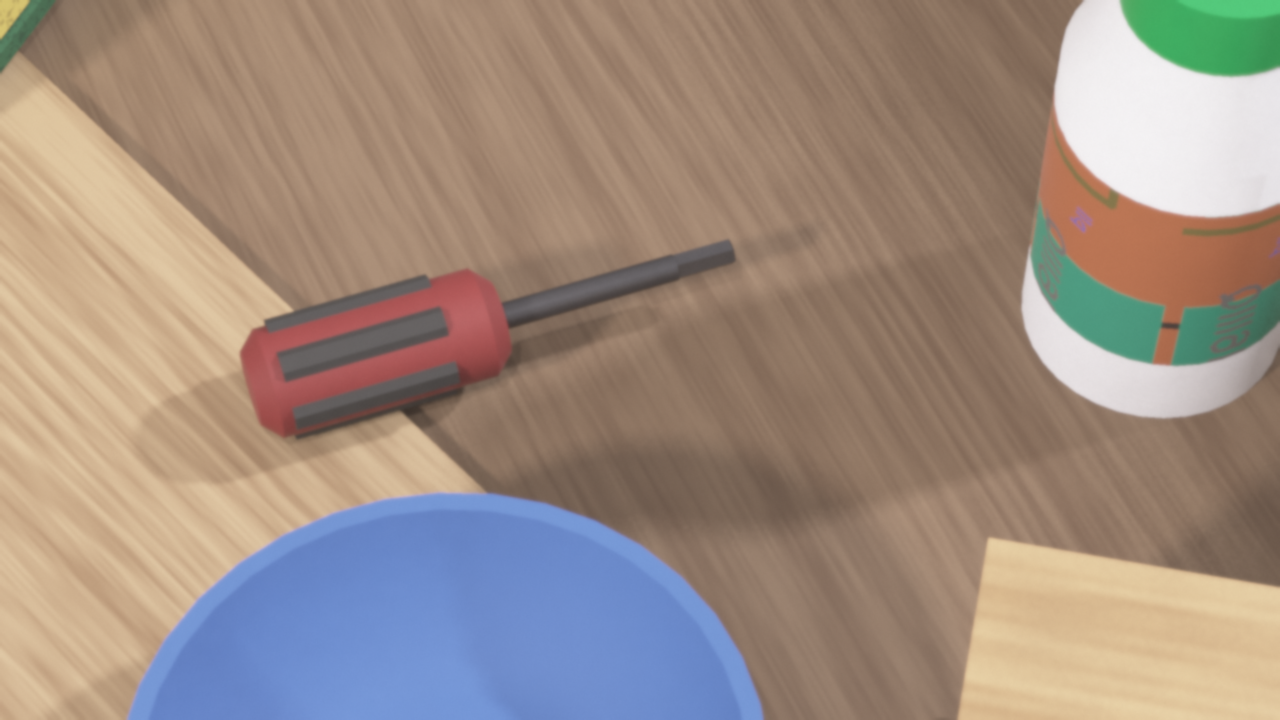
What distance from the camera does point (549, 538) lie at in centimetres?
47.0

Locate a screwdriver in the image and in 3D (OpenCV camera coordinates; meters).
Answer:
(416, 341), at (-0.036, -0.003, 0.498)

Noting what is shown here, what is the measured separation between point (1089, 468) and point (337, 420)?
122 mm

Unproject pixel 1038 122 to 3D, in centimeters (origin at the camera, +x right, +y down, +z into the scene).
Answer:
(7.0, -4.2, 54.9)

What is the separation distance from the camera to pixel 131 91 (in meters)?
0.55

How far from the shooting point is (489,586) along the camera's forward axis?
1.560ft

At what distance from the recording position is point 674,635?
463 millimetres

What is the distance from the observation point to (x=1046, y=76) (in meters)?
0.56

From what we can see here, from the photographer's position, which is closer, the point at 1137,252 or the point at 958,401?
the point at 1137,252

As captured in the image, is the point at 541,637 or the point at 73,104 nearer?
the point at 541,637

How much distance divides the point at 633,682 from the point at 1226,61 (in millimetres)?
127

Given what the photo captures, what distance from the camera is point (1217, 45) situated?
447mm

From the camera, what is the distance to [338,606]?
0.47 m

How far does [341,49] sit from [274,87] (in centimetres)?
1.4

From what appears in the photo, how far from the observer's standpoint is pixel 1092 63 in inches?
18.34

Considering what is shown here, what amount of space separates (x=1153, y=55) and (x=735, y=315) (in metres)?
0.10

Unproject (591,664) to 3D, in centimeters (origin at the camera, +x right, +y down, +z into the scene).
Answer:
(-0.7, 4.6, 47.3)

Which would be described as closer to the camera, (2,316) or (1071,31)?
(1071,31)
